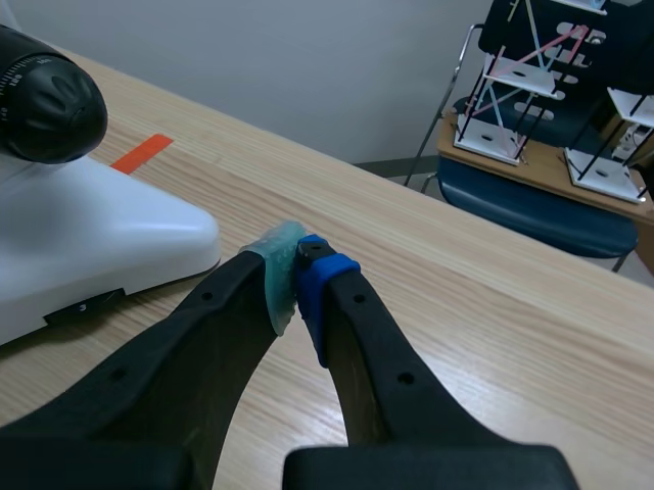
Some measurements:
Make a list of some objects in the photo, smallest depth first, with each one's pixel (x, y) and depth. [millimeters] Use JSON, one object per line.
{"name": "white microscope", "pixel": [80, 235], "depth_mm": 224}
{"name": "wooden board", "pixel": [539, 342], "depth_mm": 284}
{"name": "orange tape strip", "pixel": [155, 144], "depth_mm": 371}
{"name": "blue chair", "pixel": [578, 229], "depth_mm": 845}
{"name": "white tiered rack", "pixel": [531, 74], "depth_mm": 879}
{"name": "white tiered rack", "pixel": [596, 173], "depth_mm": 913}
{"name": "wooden board", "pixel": [545, 167], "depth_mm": 928}

